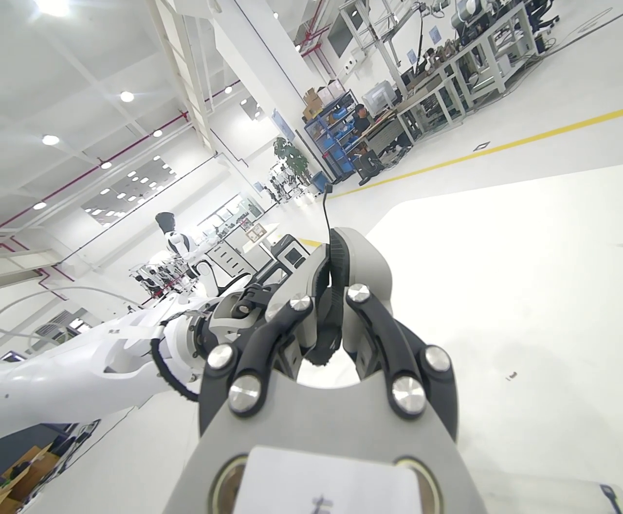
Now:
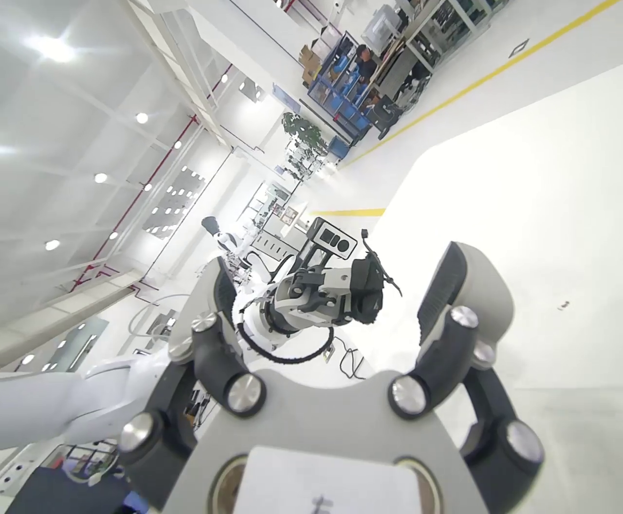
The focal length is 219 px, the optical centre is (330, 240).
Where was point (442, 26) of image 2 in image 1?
[427, 111]
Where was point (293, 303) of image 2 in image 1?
[233, 325]
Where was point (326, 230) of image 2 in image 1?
[293, 250]
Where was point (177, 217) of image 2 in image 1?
[130, 205]
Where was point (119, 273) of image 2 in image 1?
[27, 251]
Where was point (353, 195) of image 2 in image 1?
[325, 228]
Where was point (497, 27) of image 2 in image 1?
[467, 126]
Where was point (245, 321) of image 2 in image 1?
[165, 338]
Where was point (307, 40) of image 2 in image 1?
[315, 85]
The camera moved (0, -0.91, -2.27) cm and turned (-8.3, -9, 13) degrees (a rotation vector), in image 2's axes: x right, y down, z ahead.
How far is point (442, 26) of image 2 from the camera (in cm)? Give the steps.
Same point in image 1: (427, 111)
Lens distortion: small
Without the rotation = (427, 111) rotated by (8.3, 9, -13) degrees = (443, 23)
Disparity in y = 23 - 26 = -3 px, too small to triangulate
Estimated depth ≈ 314.8 cm
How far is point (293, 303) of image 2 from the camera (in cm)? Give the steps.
Same point in image 1: (233, 325)
Lens distortion: small
Without the rotation = (233, 325) rotated by (8.3, 9, -13) degrees = (291, 301)
Disparity in x = 291 - 293 = -2 px, too small to triangulate
Estimated depth ≈ 21.6 cm
